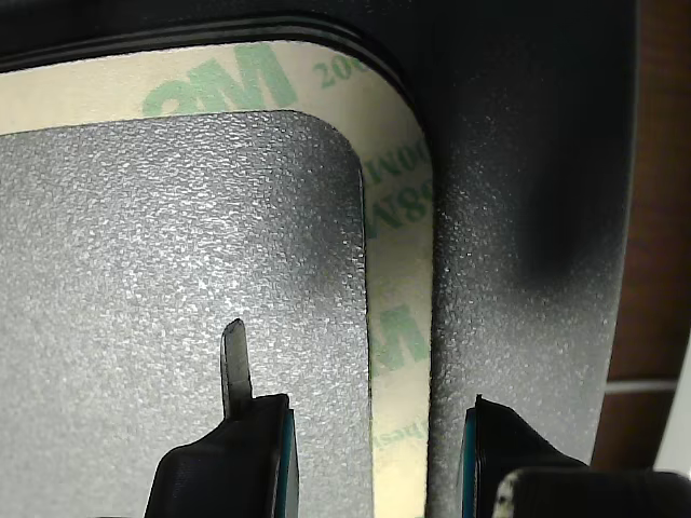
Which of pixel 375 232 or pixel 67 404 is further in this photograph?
pixel 67 404

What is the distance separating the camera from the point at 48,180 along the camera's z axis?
0.130 metres

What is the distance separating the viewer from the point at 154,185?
131 millimetres

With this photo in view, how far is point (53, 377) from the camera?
154mm

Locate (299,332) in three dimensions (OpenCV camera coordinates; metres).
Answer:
(-0.011, 0.011, 0.145)

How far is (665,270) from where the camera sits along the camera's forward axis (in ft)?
1.293

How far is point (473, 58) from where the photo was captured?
0.386 ft

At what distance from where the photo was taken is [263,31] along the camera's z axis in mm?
105

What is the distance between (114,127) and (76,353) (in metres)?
0.053

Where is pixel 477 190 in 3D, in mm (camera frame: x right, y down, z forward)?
(21, -15, 129)

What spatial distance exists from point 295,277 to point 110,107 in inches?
1.98

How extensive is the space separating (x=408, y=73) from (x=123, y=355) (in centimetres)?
8.3

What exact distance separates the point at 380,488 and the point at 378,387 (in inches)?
0.99

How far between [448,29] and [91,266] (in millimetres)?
81

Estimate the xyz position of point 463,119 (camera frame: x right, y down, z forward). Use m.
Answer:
(0.018, -0.027, 0.123)

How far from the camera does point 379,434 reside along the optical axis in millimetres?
133

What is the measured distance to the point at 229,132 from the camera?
12.5 centimetres

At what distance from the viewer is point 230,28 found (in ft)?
0.354

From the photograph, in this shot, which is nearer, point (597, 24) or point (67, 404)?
point (597, 24)

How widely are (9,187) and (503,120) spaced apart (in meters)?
0.095
